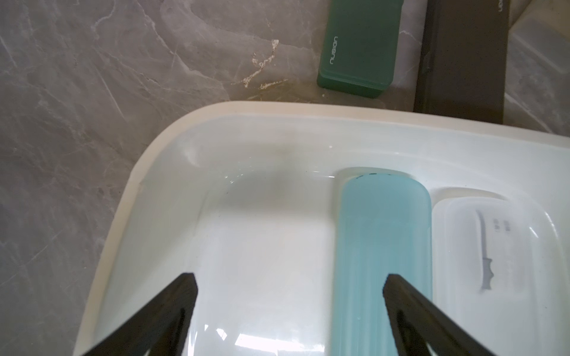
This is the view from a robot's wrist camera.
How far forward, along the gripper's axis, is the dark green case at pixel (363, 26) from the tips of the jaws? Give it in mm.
168 mm from the fingertips.
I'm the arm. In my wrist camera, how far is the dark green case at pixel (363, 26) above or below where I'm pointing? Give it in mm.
Roughly 119 mm up.
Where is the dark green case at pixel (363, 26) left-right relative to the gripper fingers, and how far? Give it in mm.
73 mm right to line up with the dark green case at pixel (363, 26).
